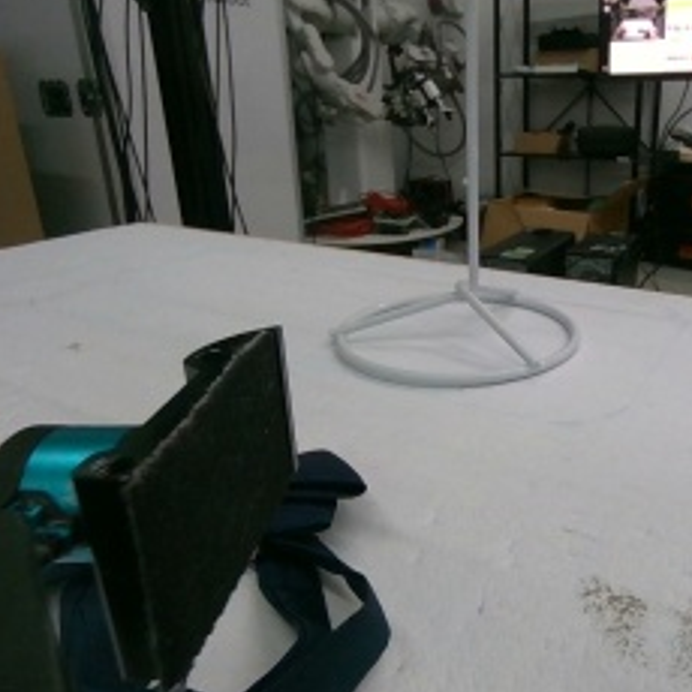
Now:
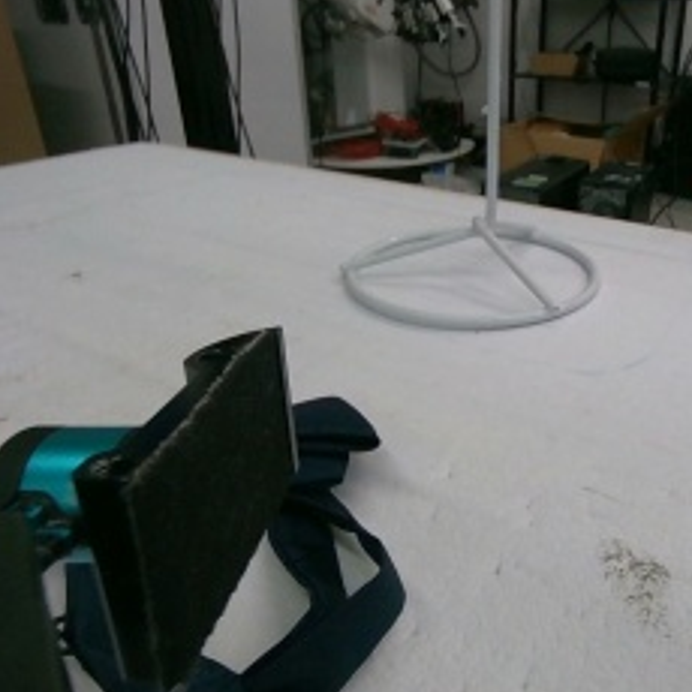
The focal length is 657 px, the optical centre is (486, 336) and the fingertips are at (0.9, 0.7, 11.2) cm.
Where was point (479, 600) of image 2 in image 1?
[463, 636]
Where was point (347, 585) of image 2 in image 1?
[333, 622]
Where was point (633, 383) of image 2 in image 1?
[612, 432]
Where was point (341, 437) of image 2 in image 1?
[329, 484]
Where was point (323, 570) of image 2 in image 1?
[311, 612]
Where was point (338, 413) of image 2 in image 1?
[327, 464]
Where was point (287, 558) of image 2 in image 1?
[276, 600]
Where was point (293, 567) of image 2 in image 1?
[281, 607]
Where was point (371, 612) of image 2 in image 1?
[356, 646]
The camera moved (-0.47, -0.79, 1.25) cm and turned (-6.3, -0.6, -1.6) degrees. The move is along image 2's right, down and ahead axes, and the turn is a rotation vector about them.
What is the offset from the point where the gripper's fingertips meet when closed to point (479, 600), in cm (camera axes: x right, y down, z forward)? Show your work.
Match in image 1: (463, 636)
Lens distortion: small
Without the rotation = (463, 636) rotated by (6.3, 0.6, 1.6) degrees = (464, 552)
Disparity in y = 552 - 600 = -48 px
Pixels from centre = 552 - 336 = 216 px
Depth = (focal length * move down - pixels from centre * move ahead) / disparity = (657 * (-0.79) - 216 * 1.25) / (-48) = (-519.03 - 270) / (-48) = -789.03 / (-48) = 16.4 cm
Right of the camera = (x - centre x) * depth / focal length = (479 - 486) * 16.4 / 657 = -0.2 cm
Down from the camera = (y - centre y) * depth / focal length = (600 - 336) * 16.4 / 657 = 6.6 cm
Offset = (right, down, depth) - fingertips = (-0.2, 6.6, 16.4) - (0.9, 0.7, 11.2) = (-1.1, 5.9, 5.2) cm
Would closing now pinch that exact spot? no
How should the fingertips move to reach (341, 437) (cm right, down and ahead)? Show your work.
Match in image 1: (329, 484)
Lens distortion: small
Without the rotation = (329, 484) rotated by (6.3, 0.6, 1.6) degrees = (336, 405)
Disparity in y = 405 - 437 = -32 px
Pixels from centre = 405 - 336 = 69 px
Depth = (focal length * move down - pixels from centre * move ahead) / disparity = (657 * (-0.79) - 69 * 1.25) / (-32) = (-519.03 - 86.25) / (-32) = -605.28 / (-32) = 18.9 cm
Right of the camera = (x - centre x) * depth / focal length = (341 - 486) * 18.9 / 657 = -4.2 cm
Down from the camera = (y - centre y) * depth / focal length = (437 - 336) * 18.9 / 657 = 2.9 cm
Offset = (right, down, depth) - fingertips = (-4.2, 2.9, 18.9) - (0.9, 0.7, 11.2) = (-5.1, 2.2, 7.7) cm
Would closing now pinch that exact spot? no
